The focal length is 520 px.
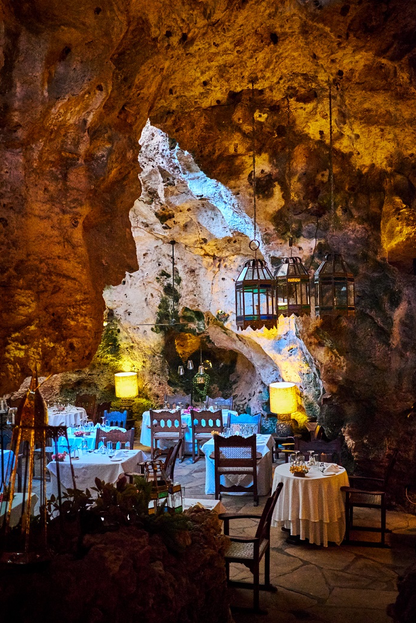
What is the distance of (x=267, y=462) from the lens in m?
8.95

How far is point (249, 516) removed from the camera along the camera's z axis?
5.14m

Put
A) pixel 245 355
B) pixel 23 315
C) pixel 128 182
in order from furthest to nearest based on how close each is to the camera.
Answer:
pixel 245 355
pixel 128 182
pixel 23 315

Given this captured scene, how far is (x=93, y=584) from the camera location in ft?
9.69

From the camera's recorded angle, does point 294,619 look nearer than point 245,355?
Yes

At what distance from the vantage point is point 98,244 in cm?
514

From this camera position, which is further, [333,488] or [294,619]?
[333,488]

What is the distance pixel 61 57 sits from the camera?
4.24 m

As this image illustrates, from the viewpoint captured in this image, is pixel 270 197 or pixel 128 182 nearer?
pixel 128 182

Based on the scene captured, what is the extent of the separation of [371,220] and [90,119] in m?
4.96

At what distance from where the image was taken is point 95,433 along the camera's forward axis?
992 centimetres

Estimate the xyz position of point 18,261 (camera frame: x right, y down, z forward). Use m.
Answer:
(-1.52, -0.41, 4.17)

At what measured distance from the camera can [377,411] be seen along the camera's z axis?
857cm

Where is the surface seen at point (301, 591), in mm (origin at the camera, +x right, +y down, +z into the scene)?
(958, 2872, 5329)

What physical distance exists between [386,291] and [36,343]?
5700 millimetres

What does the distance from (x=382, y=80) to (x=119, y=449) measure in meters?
6.71

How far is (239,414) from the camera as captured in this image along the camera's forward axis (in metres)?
12.7

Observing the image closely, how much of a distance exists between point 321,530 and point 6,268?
4952 millimetres

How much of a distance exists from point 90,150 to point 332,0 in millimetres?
2836

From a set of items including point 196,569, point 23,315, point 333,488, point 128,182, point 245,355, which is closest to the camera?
point 196,569

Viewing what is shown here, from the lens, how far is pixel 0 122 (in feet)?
13.1

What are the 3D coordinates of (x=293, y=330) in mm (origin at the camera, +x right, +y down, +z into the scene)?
(1905, 431, 11639)

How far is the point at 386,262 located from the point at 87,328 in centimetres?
513
